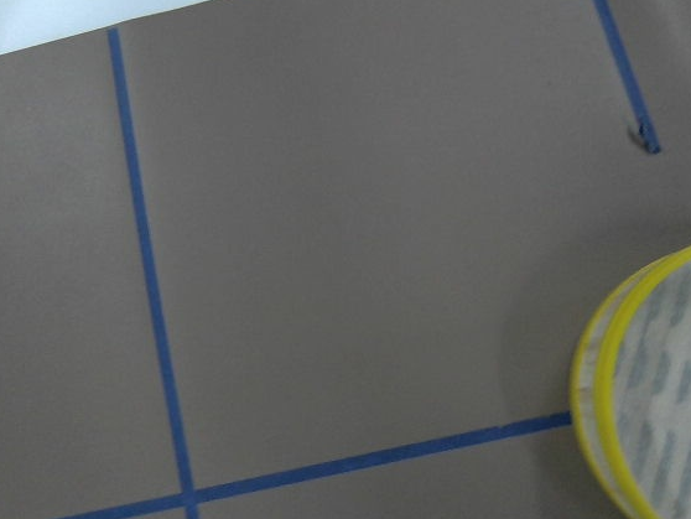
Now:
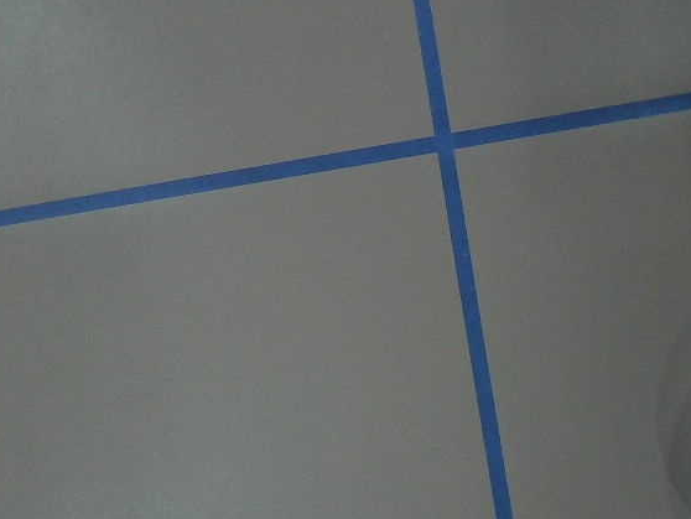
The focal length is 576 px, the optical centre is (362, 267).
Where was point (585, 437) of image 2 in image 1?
out of view
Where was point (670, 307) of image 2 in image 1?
out of view
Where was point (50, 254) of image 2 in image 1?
out of view
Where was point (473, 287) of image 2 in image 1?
out of view
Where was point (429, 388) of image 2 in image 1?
out of view
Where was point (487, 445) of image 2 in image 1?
out of view
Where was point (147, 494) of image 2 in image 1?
out of view
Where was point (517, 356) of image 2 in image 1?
out of view
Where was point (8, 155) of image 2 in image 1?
out of view
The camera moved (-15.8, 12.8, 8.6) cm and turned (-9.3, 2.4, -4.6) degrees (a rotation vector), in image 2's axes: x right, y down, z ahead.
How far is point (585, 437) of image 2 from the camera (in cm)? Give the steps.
Match in image 1: out of view, so can't triangulate
Depth by eye: about 34.1 cm
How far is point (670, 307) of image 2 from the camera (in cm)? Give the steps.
Match in image 1: out of view, so can't triangulate
Depth by eye: about 33.8 cm
